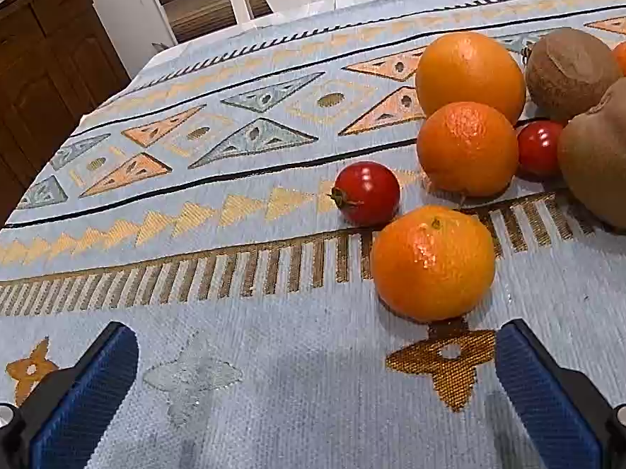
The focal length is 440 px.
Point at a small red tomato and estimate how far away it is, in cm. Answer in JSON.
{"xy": [366, 189], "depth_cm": 18.3}
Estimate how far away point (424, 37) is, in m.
0.320
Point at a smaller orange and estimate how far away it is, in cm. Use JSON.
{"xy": [467, 145], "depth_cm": 16.7}
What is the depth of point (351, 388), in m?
0.141
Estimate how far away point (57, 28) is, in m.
1.298
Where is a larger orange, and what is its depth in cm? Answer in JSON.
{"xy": [432, 259], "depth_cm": 13.7}
